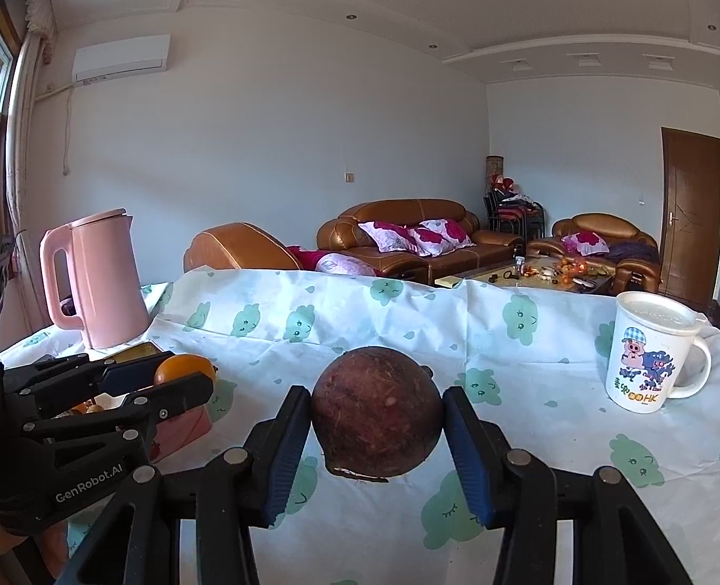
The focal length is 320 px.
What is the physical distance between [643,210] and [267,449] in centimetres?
442.6

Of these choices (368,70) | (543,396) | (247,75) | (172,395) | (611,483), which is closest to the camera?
(611,483)

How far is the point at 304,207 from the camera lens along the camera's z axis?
278.3cm

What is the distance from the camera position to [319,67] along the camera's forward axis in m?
2.518

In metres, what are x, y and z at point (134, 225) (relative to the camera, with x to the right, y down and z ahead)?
(-1.676, -0.515, 1.940)

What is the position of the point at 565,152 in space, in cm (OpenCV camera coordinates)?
(266.0, -189.3, 334.6)

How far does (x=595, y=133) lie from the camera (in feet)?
9.621

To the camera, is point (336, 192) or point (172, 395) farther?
point (336, 192)

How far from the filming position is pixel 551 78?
123.30 inches

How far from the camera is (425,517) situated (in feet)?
0.512

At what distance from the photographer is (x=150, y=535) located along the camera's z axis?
4.2cm

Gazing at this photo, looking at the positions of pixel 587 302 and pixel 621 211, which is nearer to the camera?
pixel 587 302

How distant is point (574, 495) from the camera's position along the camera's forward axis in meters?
0.054

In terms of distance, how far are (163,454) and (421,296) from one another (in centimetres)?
32.9

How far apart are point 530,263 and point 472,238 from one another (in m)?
1.380

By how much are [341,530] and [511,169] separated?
4.862 metres

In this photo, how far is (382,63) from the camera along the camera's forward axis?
2884 mm
